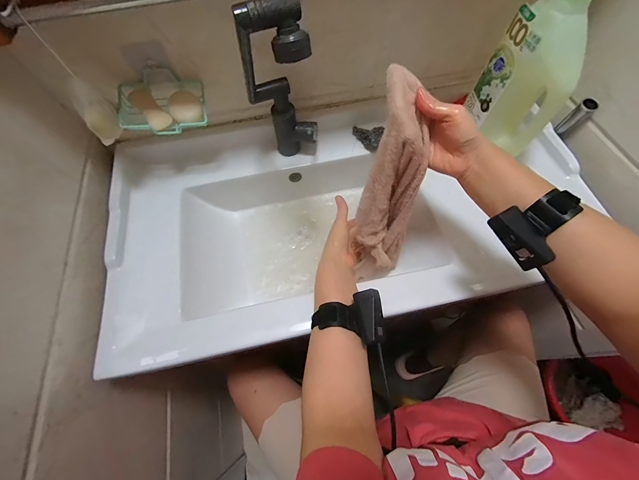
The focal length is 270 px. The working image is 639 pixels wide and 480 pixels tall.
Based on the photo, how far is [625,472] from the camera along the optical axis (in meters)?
0.204

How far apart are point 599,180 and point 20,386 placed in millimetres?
987

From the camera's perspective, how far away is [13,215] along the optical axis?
0.352 metres

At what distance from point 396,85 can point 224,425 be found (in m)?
1.037

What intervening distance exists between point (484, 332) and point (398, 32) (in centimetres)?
69.2

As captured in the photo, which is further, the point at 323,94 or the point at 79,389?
the point at 323,94

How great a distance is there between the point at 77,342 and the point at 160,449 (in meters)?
0.306

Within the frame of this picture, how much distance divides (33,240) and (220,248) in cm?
27.8

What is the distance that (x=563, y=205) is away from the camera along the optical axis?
29.5cm

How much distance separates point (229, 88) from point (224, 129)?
0.284 ft

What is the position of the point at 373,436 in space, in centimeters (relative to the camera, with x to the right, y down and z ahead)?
(6.0, 21.7, 29.8)

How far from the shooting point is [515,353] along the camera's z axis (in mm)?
583

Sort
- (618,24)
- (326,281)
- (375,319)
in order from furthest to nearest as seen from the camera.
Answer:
(618,24), (326,281), (375,319)

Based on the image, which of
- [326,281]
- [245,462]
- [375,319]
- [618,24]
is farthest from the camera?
[245,462]

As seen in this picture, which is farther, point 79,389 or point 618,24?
point 618,24

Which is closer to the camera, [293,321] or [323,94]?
[293,321]

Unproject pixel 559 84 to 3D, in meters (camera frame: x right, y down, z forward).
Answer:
(0.362, -0.233, 0.407)

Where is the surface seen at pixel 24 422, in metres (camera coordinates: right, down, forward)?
(-0.350, 0.216, 0.321)

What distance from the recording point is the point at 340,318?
0.364m

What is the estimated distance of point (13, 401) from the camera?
0.319m

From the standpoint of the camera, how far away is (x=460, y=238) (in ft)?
1.676

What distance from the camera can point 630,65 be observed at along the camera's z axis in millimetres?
469

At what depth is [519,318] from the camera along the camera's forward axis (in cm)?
66.4
